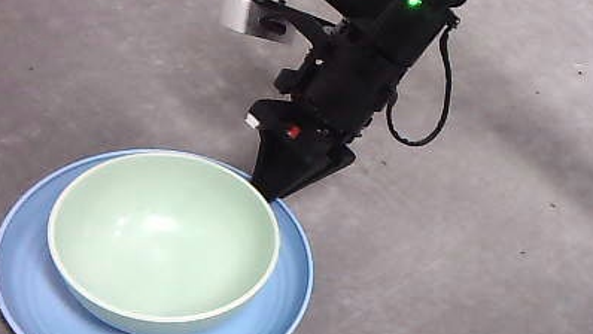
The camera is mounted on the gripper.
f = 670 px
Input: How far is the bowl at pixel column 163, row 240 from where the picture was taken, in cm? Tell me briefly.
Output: Around 49.2 cm.
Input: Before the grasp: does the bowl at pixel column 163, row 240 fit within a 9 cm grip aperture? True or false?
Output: False.
